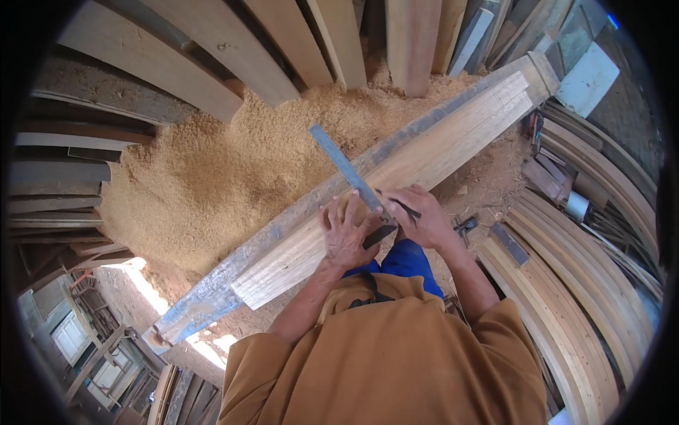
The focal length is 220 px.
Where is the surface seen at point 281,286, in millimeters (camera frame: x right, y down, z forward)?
(-160, 190, 559)

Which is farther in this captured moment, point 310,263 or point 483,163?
point 483,163

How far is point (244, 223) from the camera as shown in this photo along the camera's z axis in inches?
31.07

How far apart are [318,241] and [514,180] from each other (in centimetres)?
138.0

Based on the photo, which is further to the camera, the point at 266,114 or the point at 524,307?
the point at 524,307

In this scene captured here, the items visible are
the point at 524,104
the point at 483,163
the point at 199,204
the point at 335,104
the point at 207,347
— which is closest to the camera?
the point at 524,104

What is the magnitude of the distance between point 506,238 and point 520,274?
0.872 feet

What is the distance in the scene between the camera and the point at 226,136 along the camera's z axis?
71.1 cm

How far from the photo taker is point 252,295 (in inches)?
22.59

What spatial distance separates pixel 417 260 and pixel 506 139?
1.046 meters

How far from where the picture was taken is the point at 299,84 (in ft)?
2.341

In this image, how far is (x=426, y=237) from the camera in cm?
35.0

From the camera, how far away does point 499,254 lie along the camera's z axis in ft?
3.561

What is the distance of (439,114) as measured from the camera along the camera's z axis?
51.8cm

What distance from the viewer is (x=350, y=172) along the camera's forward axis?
479mm

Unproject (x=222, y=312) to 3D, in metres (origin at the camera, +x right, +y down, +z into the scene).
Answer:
(-0.475, 0.389, 0.726)

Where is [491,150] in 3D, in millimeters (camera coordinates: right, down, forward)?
(921, -399, 1048)

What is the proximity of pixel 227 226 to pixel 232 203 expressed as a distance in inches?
4.11

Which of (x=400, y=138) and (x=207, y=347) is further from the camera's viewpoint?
(x=207, y=347)

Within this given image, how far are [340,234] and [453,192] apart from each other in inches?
38.59

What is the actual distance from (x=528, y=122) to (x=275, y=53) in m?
1.348

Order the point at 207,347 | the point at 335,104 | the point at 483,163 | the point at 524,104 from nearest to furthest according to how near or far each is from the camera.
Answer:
the point at 524,104
the point at 335,104
the point at 483,163
the point at 207,347

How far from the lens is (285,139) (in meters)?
0.793
